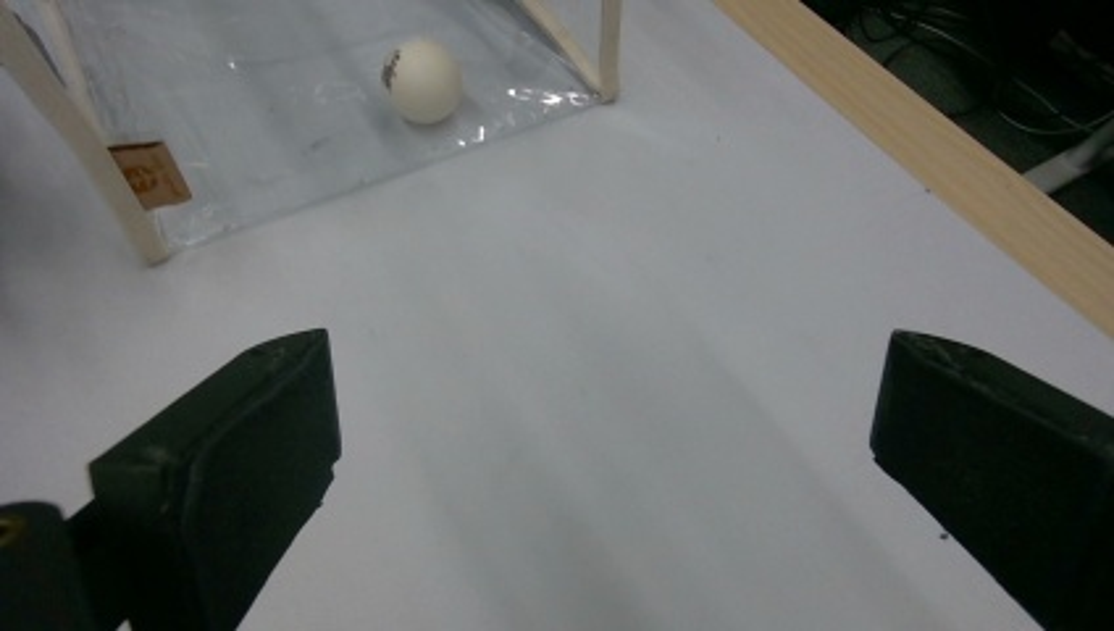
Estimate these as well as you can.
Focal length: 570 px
Operator: How wide do my fingers need to spread to hold the white ball in meters?
Robot: roughly 0.040m
Operator: what is distance of the white ball to the camera
(in meters)
Robot: roughly 0.291m
